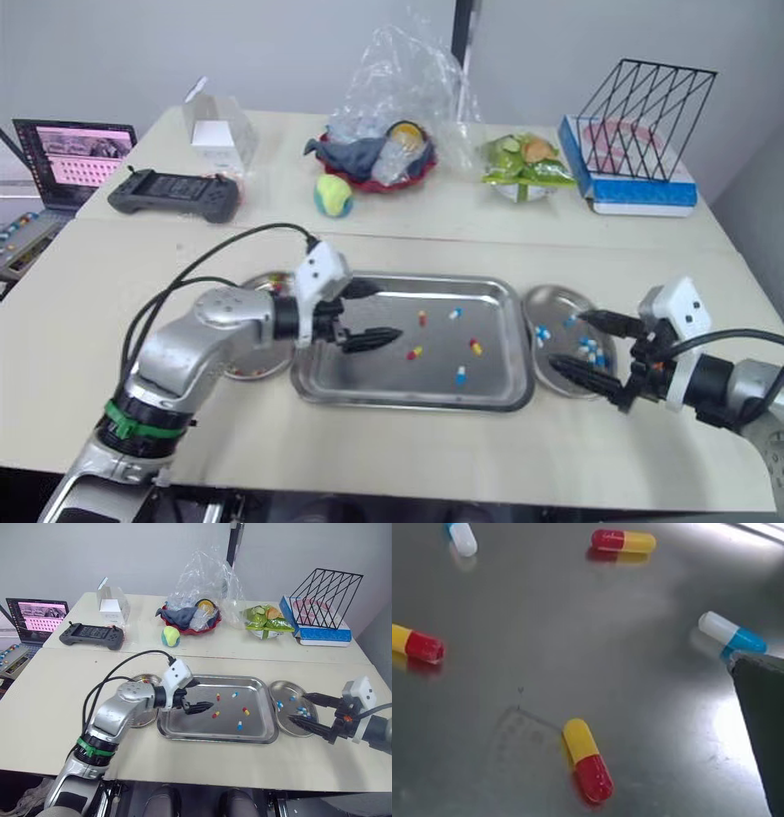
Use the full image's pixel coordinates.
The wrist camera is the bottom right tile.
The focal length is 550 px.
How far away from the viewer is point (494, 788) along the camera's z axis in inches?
5.55

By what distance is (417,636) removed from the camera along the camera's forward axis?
0.154 meters

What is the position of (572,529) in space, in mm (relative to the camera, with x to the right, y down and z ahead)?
(-6, -52, 204)

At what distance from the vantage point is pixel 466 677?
0.157 m

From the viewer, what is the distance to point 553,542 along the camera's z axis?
19.8cm

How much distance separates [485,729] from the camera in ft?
0.490

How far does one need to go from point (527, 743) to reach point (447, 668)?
0.105 ft

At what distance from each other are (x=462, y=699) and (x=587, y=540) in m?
0.082

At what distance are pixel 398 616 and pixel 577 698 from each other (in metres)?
0.060

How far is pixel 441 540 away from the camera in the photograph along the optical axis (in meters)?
0.185

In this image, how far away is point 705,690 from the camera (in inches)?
6.88

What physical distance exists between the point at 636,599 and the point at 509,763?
2.96 inches

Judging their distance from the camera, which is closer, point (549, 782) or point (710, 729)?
point (549, 782)

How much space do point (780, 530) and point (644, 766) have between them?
0.124 metres

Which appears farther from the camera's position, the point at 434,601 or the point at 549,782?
the point at 434,601

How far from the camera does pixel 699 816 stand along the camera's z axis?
0.150 m

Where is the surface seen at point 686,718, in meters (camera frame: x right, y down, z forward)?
(0.028, 0.014, 0.167)

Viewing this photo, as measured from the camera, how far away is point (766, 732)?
9.6 centimetres

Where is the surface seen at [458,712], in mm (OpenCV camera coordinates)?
(-36, 12, 150)
